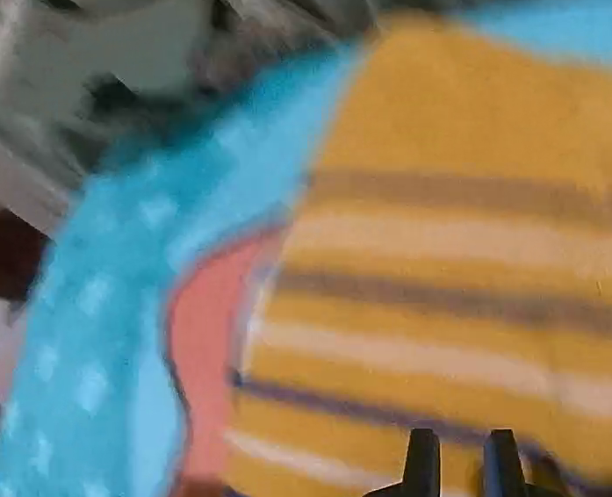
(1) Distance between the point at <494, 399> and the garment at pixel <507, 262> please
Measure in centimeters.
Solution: 4.6cm
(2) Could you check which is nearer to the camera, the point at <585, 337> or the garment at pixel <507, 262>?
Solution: the point at <585, 337>
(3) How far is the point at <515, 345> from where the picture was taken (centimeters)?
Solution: 15.3cm
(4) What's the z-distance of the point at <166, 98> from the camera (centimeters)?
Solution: 50.2cm
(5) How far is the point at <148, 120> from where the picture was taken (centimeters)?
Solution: 55.0cm
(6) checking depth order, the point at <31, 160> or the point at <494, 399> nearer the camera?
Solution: the point at <494, 399>
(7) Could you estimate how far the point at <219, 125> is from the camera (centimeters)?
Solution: 51.3cm
